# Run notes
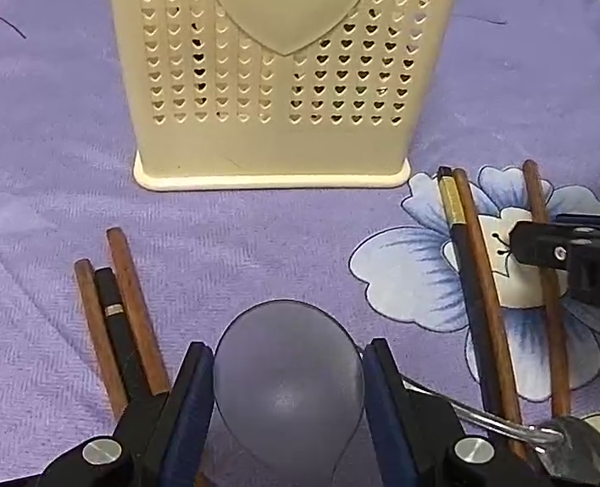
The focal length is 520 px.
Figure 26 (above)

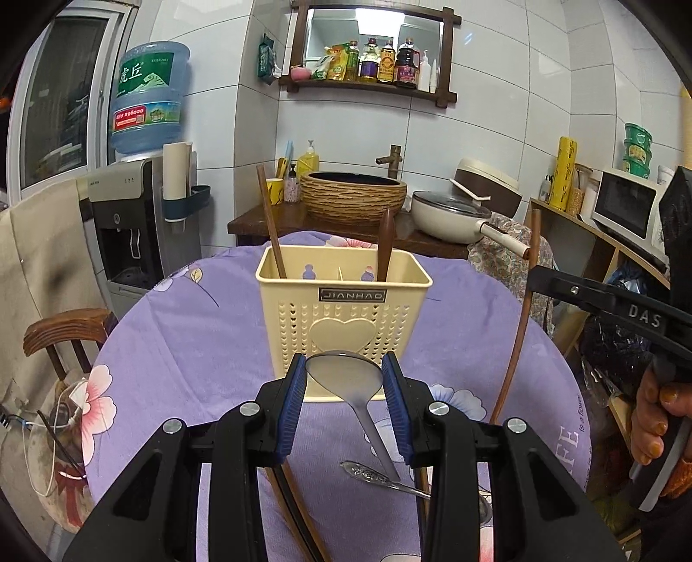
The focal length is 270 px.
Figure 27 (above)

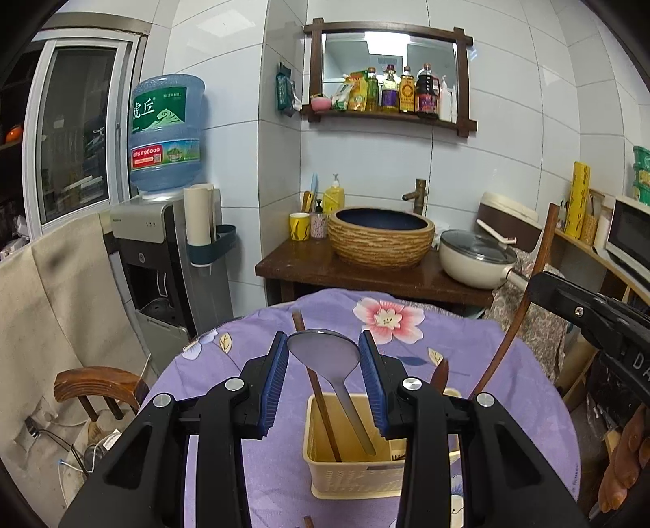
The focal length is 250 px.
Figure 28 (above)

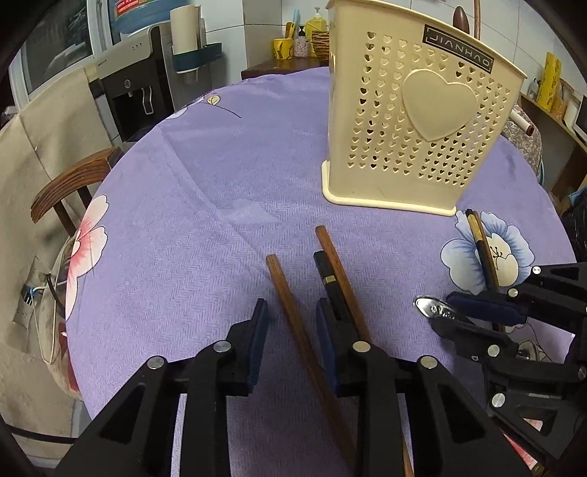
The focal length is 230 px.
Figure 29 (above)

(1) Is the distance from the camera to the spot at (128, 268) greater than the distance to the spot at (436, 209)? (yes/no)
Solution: no
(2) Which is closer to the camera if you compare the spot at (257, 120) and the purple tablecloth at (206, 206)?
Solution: purple tablecloth at (206, 206)
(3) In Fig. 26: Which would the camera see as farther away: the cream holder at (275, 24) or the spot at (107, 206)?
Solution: spot at (107, 206)
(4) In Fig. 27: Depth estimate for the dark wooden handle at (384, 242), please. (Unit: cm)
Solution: 24.9
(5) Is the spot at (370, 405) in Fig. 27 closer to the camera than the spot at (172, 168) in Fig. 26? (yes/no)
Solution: no
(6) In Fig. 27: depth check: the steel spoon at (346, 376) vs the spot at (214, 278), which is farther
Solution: spot at (214, 278)
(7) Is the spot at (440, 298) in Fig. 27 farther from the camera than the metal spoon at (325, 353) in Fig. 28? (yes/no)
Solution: yes
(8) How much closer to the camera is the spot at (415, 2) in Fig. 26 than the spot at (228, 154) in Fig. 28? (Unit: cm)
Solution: 55.9
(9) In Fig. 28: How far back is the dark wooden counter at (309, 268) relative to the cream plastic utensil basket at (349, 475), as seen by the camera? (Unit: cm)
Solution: 65.3
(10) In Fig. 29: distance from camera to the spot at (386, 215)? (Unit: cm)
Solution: 17.3
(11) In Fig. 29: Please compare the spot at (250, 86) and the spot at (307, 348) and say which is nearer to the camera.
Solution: spot at (307, 348)
